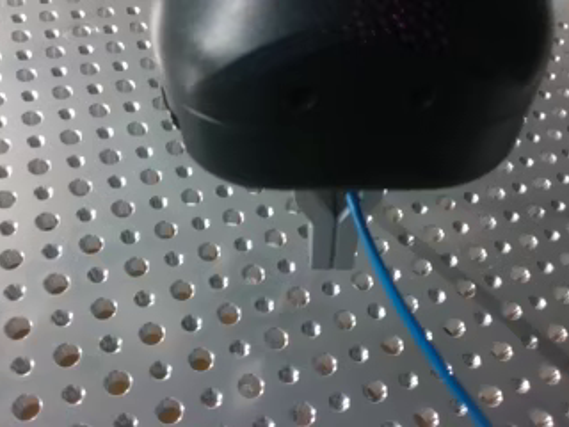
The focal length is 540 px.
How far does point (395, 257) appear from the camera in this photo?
0.753 ft

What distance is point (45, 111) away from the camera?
24.6cm

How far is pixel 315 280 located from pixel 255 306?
2.8 centimetres

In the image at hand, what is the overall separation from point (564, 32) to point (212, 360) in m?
0.311

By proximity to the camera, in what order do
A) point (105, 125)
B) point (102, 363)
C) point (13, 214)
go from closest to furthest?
point (102, 363), point (13, 214), point (105, 125)

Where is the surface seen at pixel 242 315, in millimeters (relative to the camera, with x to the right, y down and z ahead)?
(-16, 39, 203)

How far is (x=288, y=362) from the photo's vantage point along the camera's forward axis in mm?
195

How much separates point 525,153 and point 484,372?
0.127 meters

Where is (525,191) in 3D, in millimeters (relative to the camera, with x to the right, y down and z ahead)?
(118, -11, 264)

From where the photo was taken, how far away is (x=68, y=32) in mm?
278

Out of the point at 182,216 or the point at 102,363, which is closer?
the point at 102,363

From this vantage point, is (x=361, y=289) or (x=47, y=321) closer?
(x=47, y=321)

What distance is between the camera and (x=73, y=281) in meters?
0.201

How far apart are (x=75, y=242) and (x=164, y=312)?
0.045 m

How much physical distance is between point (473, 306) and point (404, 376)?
4.6cm

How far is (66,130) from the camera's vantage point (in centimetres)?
24.2

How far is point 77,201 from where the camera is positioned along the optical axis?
22.1 centimetres

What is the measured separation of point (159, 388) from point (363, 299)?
0.085 m

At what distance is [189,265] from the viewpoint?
21.2 cm

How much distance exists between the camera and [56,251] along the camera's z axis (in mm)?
209

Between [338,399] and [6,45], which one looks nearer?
[338,399]

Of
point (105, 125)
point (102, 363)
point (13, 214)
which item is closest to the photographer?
point (102, 363)

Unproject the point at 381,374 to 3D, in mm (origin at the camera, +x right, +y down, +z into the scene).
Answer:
(36, 60, 198)
